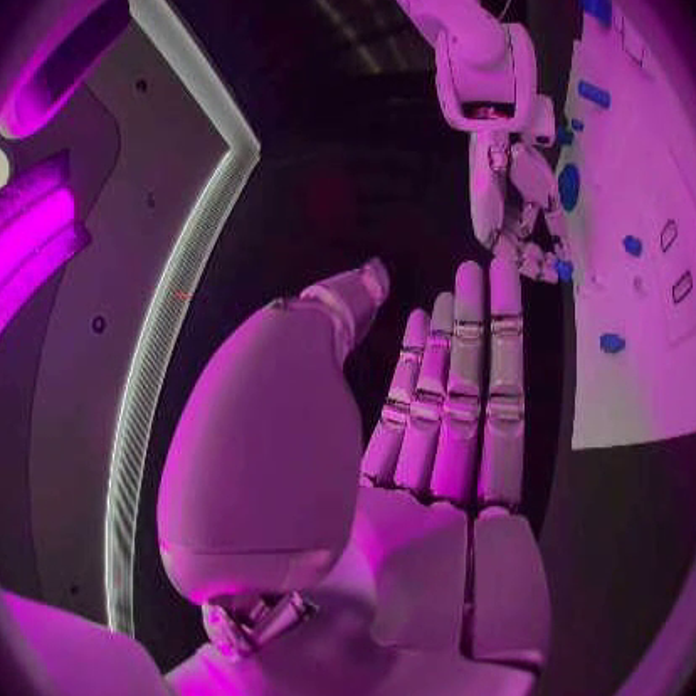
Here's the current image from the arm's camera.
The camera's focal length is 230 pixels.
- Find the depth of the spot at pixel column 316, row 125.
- Roughly 136.2cm.
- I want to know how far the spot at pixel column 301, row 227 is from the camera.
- Roughly 102.4cm.
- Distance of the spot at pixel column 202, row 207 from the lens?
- Roughly 123.4cm.
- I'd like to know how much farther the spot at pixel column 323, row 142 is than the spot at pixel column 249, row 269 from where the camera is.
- Roughly 17.5cm.
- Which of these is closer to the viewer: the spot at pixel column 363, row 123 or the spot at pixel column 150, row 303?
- The spot at pixel column 150, row 303.
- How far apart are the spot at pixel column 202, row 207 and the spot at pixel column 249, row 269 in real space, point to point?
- Roughly 67.4cm.
